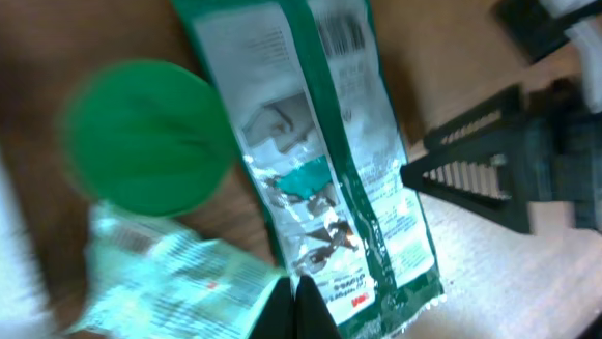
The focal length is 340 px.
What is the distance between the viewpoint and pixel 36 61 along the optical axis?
0.635ft

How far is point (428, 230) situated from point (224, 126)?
0.220 m

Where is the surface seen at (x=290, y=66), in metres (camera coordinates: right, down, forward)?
(-0.007, -0.070, 0.231)

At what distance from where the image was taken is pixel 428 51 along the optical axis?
0.301 metres

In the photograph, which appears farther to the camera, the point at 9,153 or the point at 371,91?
the point at 371,91

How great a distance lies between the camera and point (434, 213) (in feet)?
1.021

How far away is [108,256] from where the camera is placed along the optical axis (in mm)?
180

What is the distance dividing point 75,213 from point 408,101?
264mm

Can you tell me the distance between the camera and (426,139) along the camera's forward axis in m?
0.285

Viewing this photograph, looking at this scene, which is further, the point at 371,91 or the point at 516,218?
the point at 371,91

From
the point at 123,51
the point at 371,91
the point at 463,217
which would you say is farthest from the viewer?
the point at 463,217

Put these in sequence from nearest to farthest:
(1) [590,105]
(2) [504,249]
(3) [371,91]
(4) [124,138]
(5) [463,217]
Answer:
(4) [124,138] < (1) [590,105] < (3) [371,91] < (5) [463,217] < (2) [504,249]

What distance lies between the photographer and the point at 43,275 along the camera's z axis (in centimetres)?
19.7

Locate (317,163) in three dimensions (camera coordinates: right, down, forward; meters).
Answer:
(0.012, -0.004, 0.240)

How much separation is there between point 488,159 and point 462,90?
5.96 inches

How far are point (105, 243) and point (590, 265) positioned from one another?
0.526m

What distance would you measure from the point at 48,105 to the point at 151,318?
0.455ft

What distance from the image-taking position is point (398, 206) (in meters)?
0.278

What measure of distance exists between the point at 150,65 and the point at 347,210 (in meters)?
0.167

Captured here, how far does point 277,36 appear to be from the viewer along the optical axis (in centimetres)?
22.7

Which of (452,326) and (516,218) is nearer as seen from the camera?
(516,218)

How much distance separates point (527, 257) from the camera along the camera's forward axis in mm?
367

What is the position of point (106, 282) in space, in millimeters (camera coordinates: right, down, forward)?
(-104, 60, 176)
